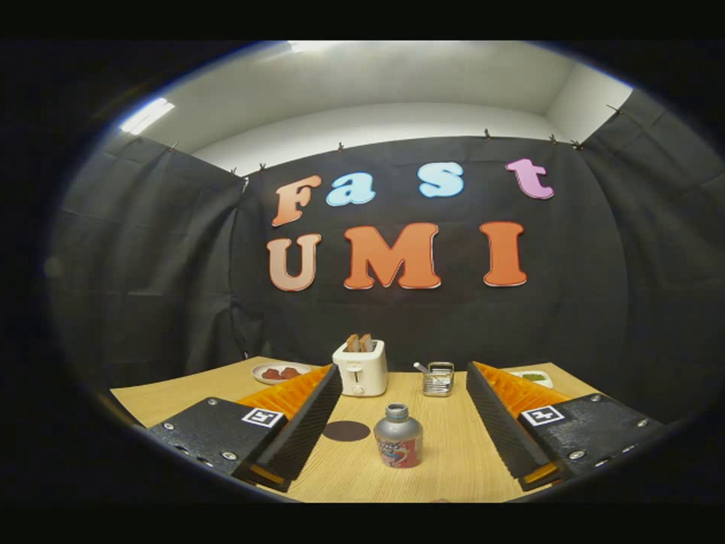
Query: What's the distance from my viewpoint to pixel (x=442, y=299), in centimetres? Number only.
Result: 89.0
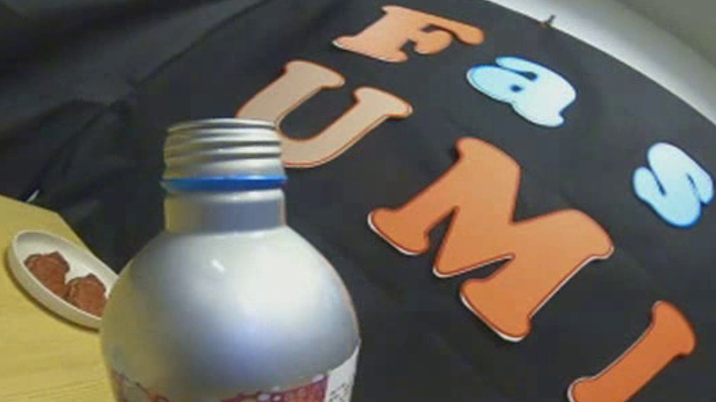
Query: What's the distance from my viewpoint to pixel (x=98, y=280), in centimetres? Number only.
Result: 53.4
